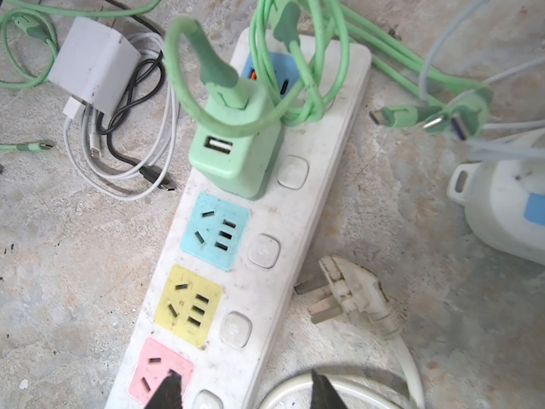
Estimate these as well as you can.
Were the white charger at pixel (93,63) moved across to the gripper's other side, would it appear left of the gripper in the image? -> no
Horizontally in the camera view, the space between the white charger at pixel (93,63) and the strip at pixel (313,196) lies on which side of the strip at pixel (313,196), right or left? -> left
